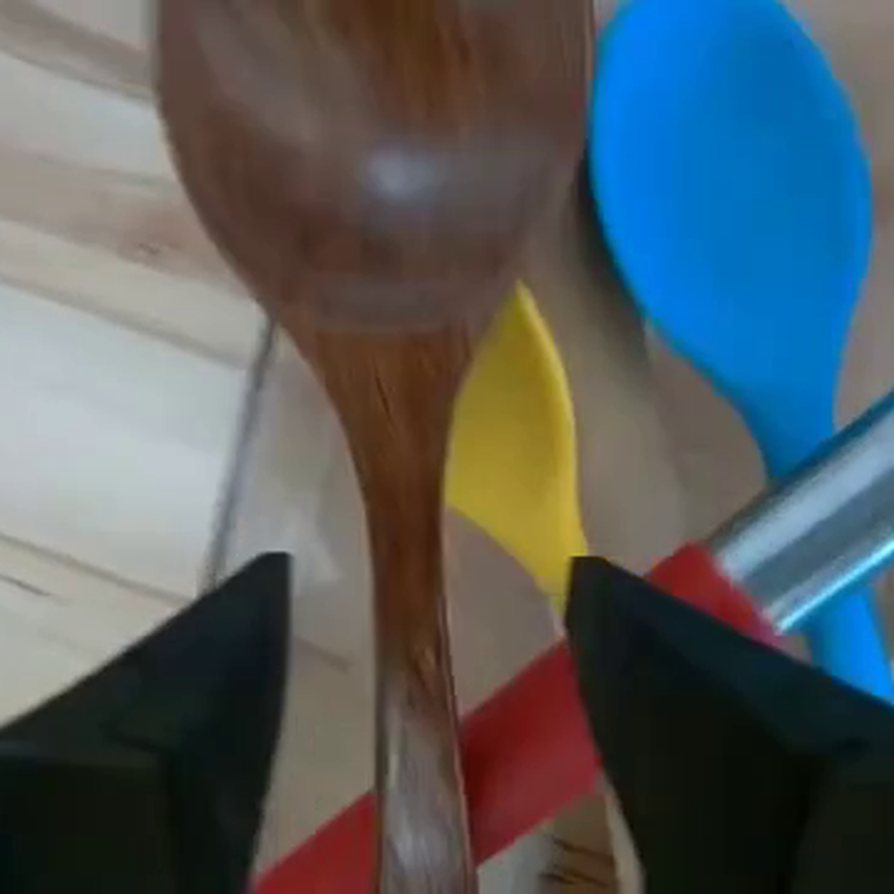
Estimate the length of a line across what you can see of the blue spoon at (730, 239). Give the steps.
Actual size ~ 4.1 cm
Endpoints: (607, 239), (867, 239)
Apparent size = 867 - 607 = 260 px
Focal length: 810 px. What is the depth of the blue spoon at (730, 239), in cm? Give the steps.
Distance from the camera = focal length * actual size / apparent size = 810 * 4.1 / 260 = 12.8 cm
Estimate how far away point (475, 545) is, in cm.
19.6
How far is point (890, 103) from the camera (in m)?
0.128
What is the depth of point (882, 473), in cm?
11.0
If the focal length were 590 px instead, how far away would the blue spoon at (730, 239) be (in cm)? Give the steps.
Distance from the camera = focal length * actual size / apparent size = 590 * 4.1 / 260 = 9.3 cm
